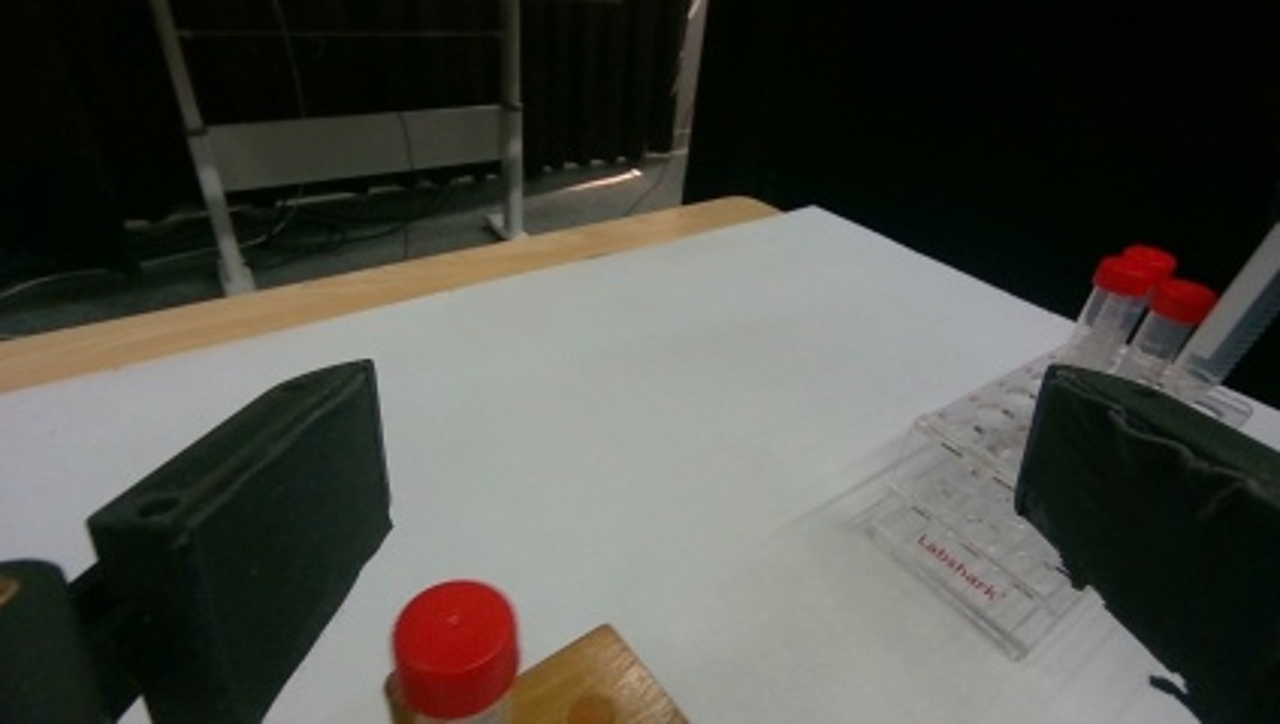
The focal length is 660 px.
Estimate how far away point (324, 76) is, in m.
1.765
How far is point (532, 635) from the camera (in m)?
0.255
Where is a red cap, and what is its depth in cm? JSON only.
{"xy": [454, 647], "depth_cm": 10.6}
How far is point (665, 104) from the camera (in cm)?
264.3
